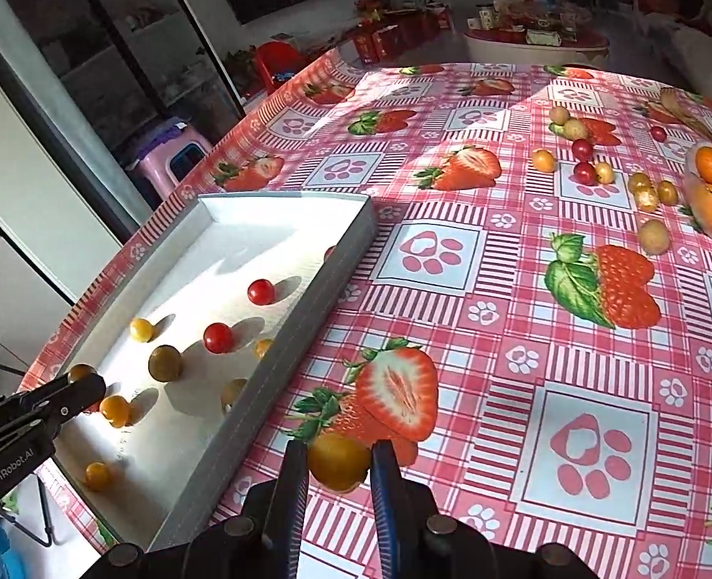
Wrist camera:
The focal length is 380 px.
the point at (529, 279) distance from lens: 0.237 m
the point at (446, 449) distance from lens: 0.179 m
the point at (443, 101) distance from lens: 0.476 m
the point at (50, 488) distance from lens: 0.220 m
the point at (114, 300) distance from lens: 0.312 m
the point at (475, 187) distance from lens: 0.319 m
